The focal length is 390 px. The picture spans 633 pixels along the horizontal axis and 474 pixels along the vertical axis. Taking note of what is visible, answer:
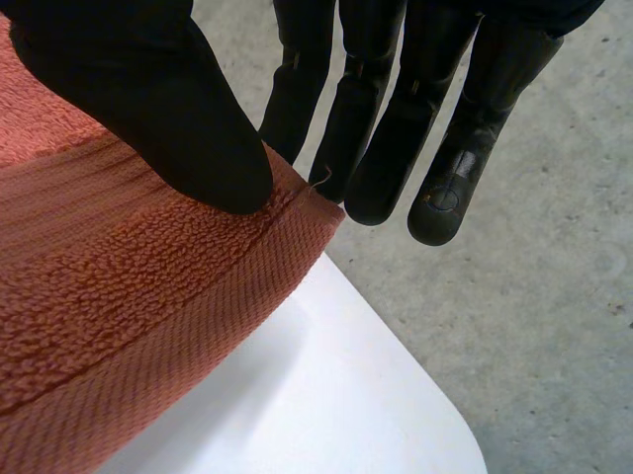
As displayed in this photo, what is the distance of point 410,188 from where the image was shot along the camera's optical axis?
1.478 feet

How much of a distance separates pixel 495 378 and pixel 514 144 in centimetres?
26.8

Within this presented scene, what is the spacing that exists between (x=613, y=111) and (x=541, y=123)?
0.07m

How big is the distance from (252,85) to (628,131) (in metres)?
0.41

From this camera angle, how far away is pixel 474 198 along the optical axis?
0.43 metres

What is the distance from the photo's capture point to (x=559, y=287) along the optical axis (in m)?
0.42

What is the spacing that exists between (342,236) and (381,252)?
5.0 cm

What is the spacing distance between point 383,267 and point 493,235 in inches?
5.04

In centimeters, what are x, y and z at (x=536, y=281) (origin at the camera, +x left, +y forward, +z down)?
(-24.7, 42.8, 5.3)

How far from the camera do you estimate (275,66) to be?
473 mm

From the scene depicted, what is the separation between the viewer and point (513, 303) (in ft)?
1.43

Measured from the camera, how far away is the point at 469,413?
0.46 meters

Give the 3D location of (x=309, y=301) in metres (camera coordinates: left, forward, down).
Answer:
(0.004, 0.351, 0.061)

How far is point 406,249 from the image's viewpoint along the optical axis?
460 millimetres

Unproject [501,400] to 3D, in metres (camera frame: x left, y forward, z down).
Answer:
(-0.221, 0.452, 0.196)

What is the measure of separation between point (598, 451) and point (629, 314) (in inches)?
6.33

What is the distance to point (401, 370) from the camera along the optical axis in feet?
1.31

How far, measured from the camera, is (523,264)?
0.43 m
